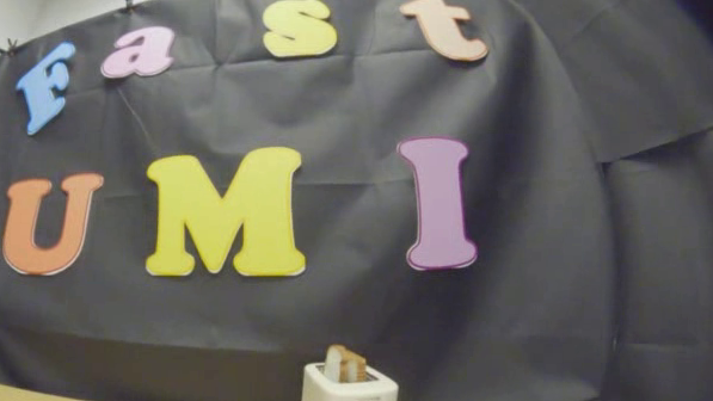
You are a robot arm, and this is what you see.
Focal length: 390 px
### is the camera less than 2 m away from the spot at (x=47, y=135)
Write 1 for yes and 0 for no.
1

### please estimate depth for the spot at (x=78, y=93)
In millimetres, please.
962 mm, roughly.

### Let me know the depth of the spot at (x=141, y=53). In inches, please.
It's 39.8 in away.

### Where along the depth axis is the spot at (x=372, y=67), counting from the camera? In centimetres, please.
Approximately 95.3 cm.

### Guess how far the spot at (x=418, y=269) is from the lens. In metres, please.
It's about 0.796 m away.

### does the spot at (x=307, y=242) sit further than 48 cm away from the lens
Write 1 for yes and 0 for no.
1

